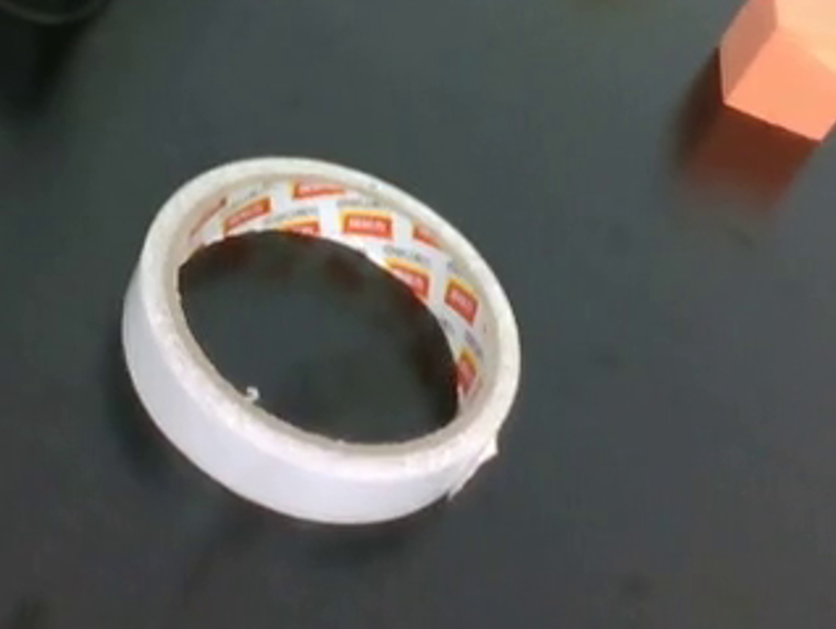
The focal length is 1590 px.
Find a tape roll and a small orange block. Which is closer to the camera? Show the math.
Tape roll: at (301, 472), depth ≈ 33.9 cm
Small orange block: at (797, 56), depth ≈ 51.6 cm
Compare the depths: 33.9 < 51.6
Answer: tape roll
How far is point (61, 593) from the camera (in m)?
0.314
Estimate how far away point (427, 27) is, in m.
0.497
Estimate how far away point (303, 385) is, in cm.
37.4
